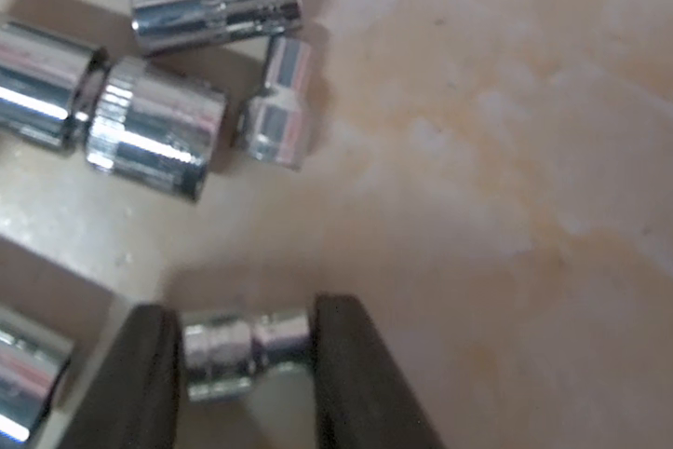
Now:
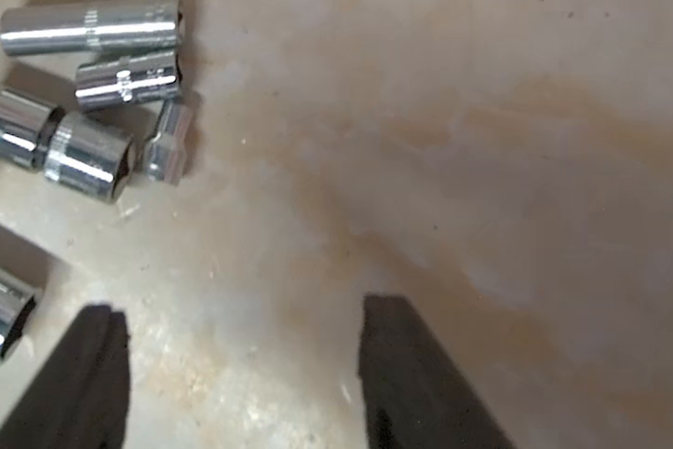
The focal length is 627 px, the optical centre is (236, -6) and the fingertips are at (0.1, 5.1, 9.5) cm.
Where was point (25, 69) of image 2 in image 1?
out of view
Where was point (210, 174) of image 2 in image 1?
[343, 148]
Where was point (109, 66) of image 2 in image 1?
out of view
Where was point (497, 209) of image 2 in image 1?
out of view
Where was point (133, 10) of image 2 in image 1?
out of view
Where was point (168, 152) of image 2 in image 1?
[287, 116]
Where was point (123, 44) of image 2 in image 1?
out of view
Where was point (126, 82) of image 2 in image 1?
[216, 6]
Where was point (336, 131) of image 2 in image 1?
[536, 77]
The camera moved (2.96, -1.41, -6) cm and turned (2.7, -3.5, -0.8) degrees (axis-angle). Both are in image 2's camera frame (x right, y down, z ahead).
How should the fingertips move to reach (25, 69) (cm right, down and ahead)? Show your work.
Same point in image 1: out of view, so can't triangulate
Estimated depth ≈ 16.9 cm
Right of the camera = (x − centre x) × depth / focal length = (25 − 236) × 16.9 / 627 = -5.7 cm
Down from the camera = (y − centre y) × depth / focal length = (69 − (-6)) × 16.9 / 627 = 2.0 cm
Offset = (right, down, depth) − fingertips = (-5.7, 2.0, 16.9) − (0.1, 5.1, 9.5) = (-5.8, -3.1, 7.4) cm
Would the fingertips close on that exact spot? no
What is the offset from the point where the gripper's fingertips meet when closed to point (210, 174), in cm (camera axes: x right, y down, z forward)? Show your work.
Same point in image 1: (343, 148)
Lens distortion: small
With the camera's turn undone = (343, 148) rotated by (-2.7, 3.5, 0.8) degrees = (382, 184)
Disparity in x = 382 − 210 = 172 px
Pixels from centre = 382 − 236 = 146 px
Depth = (focal length × move right − pixels from centre × move ahead) / disparity = (627 × 2.96 − 146 × (-6)) / 172 = (1855.92 − (-876)) / 172 = 2731.92 / 172 = 15.9 cm
Right of the camera ≈ -0.6 cm
Down from the camera ≈ 4.3 cm
Offset = (right, down, depth) − fingertips = (-0.6, 4.3, 15.9) − (0.1, 5.1, 9.5) = (-0.7, -0.8, 6.4) cm
Would the fingertips close on that exact spot? no
